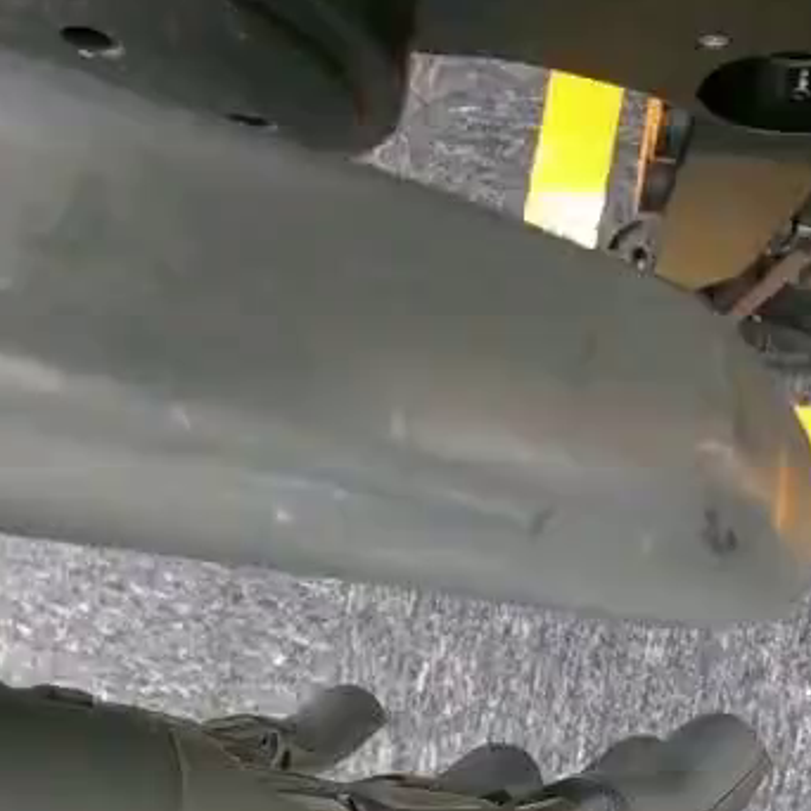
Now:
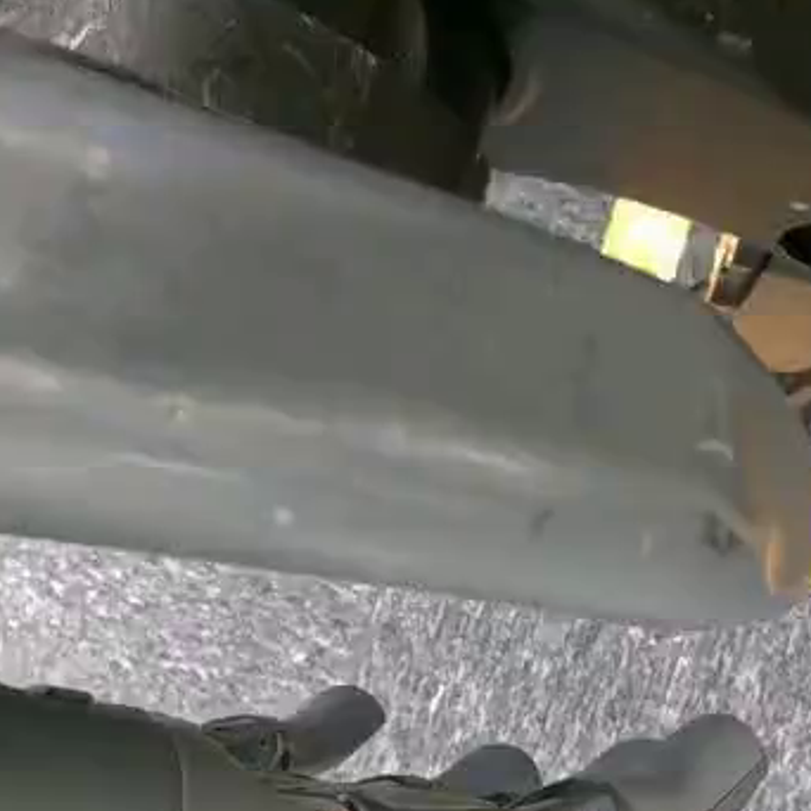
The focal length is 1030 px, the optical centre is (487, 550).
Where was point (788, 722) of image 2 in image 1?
[771, 640]
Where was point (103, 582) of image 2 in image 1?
[71, 617]
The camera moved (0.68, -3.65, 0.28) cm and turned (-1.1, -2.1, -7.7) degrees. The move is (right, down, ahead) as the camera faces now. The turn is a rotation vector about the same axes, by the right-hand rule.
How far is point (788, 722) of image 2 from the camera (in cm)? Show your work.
In image 1: (771, 640)
Lens distortion: small
Corrected for the turn = (771, 640) rotated by (1.1, 2.1, 7.7) degrees = (798, 661)
Shift in y = 661 - 722 = -61 px
Pixels from centre = 661 - 550 = 111 px
Depth = (focal length * move down - pixels from centre * move ahead) / shift = (1030 * (-3.65) - 111 * 0.28) / (-61) = (-3759.5 - 31.08) / (-61) = -3790.58 / (-61) = 62.1 cm
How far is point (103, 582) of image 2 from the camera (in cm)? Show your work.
In image 1: (71, 617)
Lens distortion: small
Corrected for the turn = (71, 617) rotated by (1.1, 2.1, 7.7) degrees = (111, 543)
Shift in y = 543 - 582 = -39 px
Pixels from centre = 543 - 550 = -7 px
Depth = (focal length * move down - pixels from centre * move ahead) / shift = (1030 * (-3.65) - (-7) * 0.28) / (-39) = (-3759.5 - (-1.96)) / (-39) = -3757.54 / (-39) = 96.3 cm
